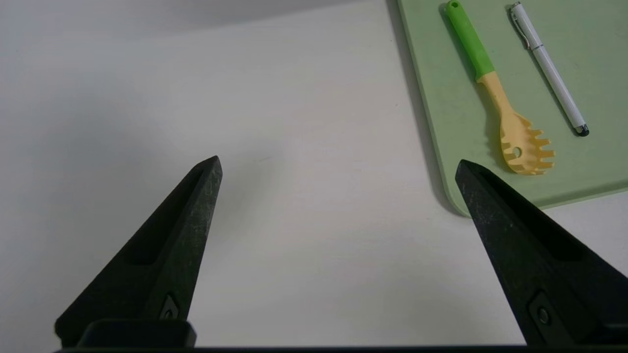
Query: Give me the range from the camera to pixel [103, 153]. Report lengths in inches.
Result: About 10.7in from the camera.
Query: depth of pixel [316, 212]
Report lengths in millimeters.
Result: Roughly 274mm.
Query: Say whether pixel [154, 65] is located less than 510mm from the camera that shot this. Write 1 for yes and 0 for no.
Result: 1
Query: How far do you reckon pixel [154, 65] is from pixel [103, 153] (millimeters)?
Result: About 89mm, straight-line.
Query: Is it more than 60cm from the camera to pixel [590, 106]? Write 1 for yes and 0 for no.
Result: 0
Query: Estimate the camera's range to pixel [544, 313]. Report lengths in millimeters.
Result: Its depth is about 77mm.
